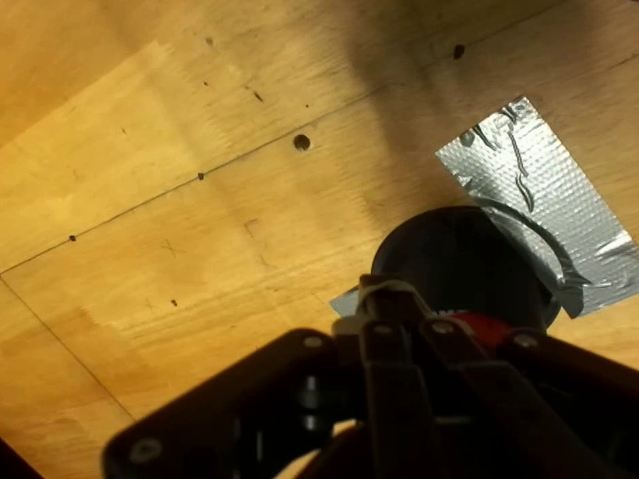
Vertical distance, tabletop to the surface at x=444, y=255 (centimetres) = 2.8
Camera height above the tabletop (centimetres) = 24.3
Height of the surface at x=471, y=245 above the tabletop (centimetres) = 1.7
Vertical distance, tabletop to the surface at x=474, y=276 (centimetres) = 3.9
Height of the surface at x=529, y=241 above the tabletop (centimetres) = 0.0
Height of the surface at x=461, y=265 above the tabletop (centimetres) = 3.5
